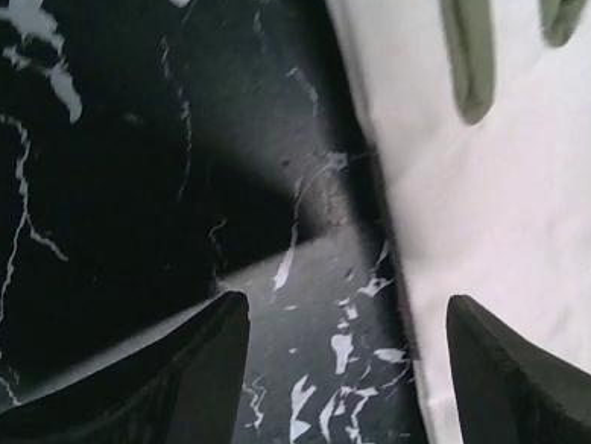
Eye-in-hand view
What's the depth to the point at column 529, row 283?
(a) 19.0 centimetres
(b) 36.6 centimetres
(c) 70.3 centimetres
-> (a)
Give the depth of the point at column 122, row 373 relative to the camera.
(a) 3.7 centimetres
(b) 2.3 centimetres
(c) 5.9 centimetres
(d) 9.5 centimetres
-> (d)
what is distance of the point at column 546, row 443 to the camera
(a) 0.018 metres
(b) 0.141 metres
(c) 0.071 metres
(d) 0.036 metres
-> (c)
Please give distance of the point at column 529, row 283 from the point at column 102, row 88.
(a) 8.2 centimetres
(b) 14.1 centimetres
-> (b)
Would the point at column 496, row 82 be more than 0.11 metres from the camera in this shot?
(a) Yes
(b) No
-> (a)
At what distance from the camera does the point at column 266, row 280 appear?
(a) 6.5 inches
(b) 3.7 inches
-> (a)
